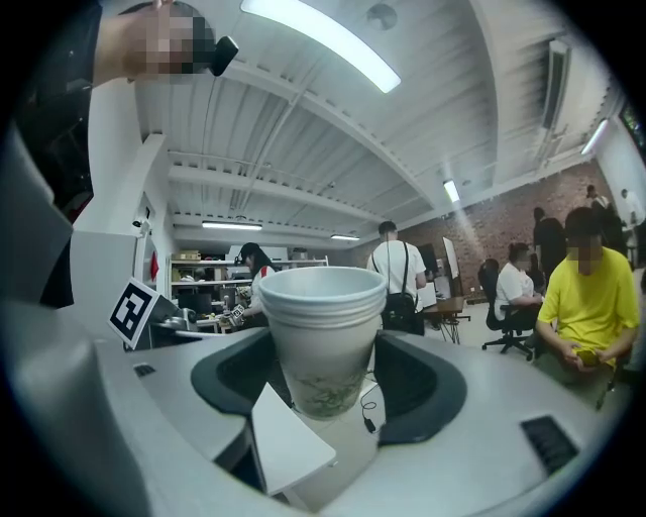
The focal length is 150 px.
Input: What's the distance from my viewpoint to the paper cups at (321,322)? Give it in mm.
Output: Approx. 58 mm
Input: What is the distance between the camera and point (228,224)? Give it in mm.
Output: Approx. 2627 mm
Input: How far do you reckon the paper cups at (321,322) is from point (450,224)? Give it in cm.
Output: Approx. 480.3 cm
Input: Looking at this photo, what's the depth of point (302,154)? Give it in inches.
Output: Approx. 74.9 in
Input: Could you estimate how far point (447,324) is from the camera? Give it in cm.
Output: Approx. 226.3 cm
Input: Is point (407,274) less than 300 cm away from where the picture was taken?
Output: Yes
